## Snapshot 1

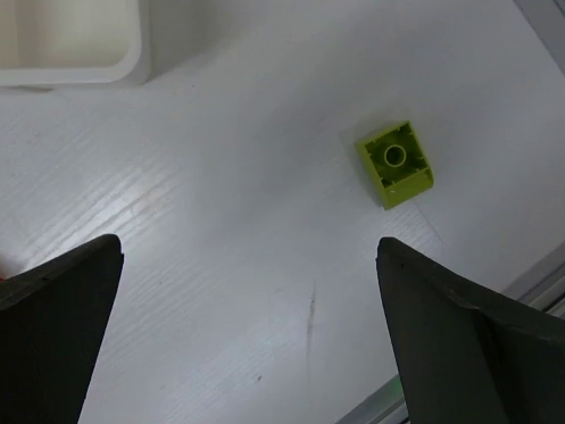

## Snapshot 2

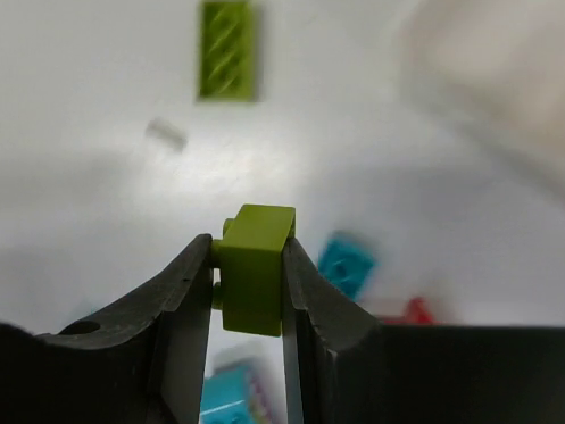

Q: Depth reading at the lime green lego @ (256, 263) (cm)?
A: Approx. 13.5 cm
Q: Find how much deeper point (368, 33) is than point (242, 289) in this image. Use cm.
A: Approx. 12.6 cm
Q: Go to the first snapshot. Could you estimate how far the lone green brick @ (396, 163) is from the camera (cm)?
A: Approx. 26.8 cm
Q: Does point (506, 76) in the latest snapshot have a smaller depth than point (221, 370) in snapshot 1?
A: Yes
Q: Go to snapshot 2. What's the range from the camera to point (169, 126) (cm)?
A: Approx. 28.8 cm
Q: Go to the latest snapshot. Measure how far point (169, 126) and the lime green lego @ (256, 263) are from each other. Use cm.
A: Approx. 18.1 cm
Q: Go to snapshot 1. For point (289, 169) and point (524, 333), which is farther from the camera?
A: Point (289, 169)
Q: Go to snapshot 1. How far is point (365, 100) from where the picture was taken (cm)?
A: Approx. 27.9 cm
